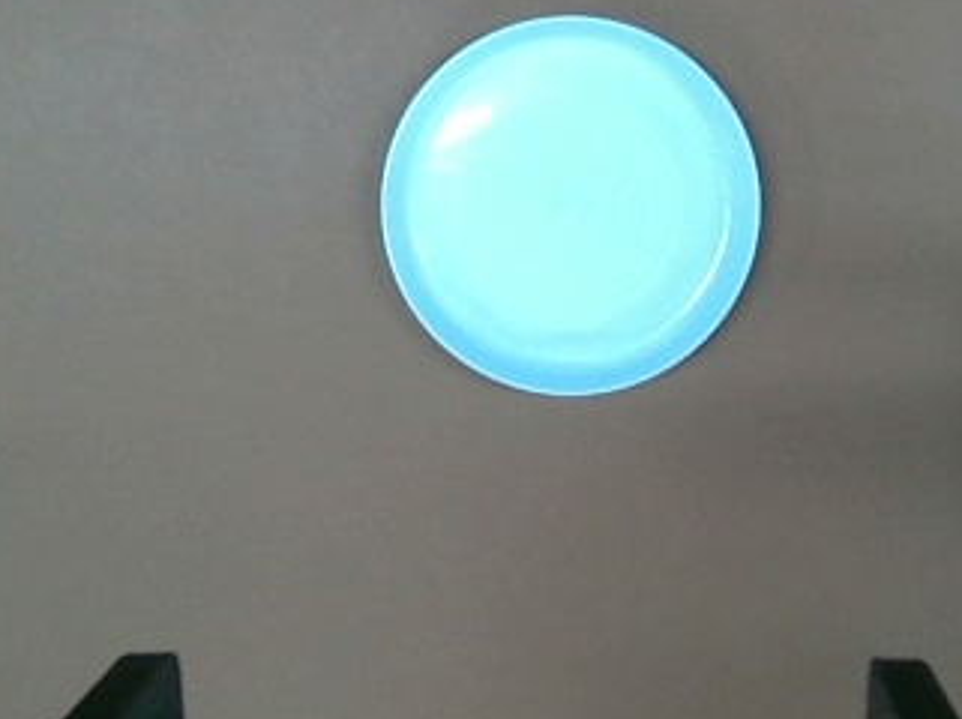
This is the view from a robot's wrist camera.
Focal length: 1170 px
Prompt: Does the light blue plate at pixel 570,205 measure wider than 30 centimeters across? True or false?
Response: false

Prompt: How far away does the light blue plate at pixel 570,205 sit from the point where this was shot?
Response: 58.3 centimeters

